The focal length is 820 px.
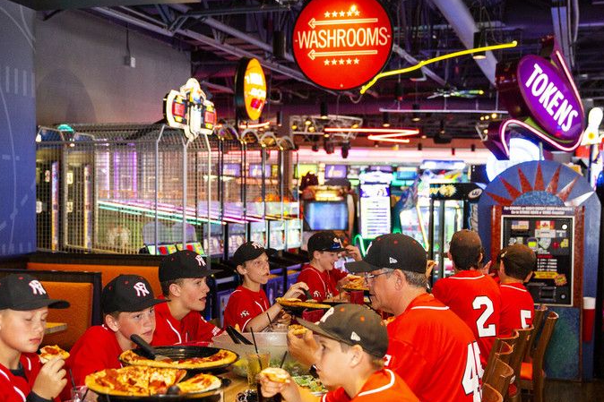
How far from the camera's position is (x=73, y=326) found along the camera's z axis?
687 cm

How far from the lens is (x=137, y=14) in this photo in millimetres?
12617

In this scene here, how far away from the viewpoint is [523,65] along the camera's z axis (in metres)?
9.06

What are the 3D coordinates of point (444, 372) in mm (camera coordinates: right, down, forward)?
(612, 740, 3575)

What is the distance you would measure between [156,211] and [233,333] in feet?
18.7

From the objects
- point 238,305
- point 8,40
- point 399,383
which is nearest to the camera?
point 399,383

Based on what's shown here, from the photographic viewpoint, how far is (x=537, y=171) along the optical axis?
32.1ft

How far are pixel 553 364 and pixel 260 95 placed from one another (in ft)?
16.6

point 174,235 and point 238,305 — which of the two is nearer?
point 238,305

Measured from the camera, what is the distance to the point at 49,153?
1020 cm

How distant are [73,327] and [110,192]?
133 inches

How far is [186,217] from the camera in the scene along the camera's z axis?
32.6 ft

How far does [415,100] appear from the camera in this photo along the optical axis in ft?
77.1

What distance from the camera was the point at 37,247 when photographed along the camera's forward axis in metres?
9.88

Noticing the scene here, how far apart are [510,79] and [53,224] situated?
221 inches

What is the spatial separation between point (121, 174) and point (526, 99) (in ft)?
15.9

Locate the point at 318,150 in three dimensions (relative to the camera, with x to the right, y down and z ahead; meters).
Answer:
(0.66, -2.04, 33.96)

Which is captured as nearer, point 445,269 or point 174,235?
point 174,235

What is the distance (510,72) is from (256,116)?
353cm

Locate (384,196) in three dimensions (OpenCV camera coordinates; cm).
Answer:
(212, -11, 2140)

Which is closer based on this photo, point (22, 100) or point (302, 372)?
point (302, 372)

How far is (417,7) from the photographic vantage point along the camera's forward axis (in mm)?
15262

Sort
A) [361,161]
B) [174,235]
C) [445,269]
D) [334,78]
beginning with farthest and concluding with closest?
[361,161] → [445,269] → [174,235] → [334,78]
